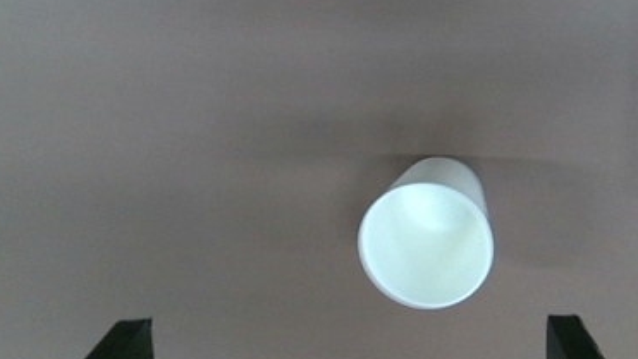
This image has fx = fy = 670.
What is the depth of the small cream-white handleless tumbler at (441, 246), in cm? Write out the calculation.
Physical span ≈ 8.4 cm
Endpoints: (386, 191), (480, 284)
Apparent span = √((480 - 386)² + (284 - 191)²) = 132 px
Depth = focal length · physical span / apparent span = 670 · 8.4 / 132 = 42.6 cm
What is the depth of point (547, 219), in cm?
44.9
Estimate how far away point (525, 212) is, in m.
0.450
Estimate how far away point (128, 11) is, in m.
0.471
